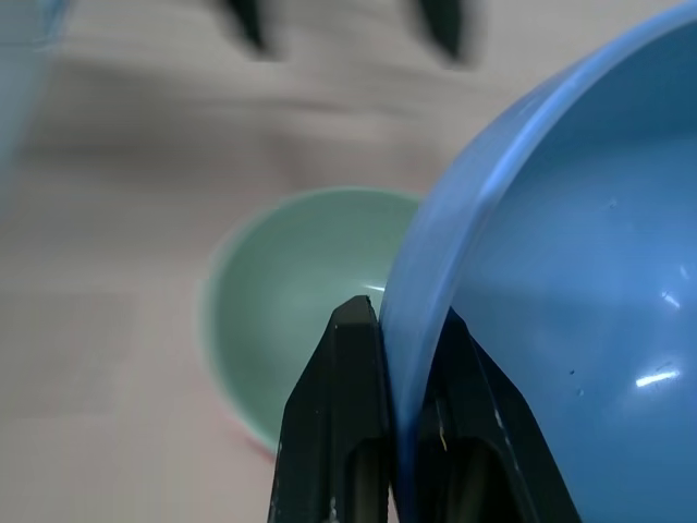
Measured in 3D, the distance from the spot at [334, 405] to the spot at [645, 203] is 4.6 inches.
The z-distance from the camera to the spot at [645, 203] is 4.9 inches.
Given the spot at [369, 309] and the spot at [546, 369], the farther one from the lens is the spot at [546, 369].
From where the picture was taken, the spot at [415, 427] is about 2.5 inches away.
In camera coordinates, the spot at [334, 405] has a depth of 2.4 inches.
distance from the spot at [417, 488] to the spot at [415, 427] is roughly 0.4 inches
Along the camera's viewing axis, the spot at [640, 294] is 5.4 inches out.
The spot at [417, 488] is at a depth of 2.5 inches.
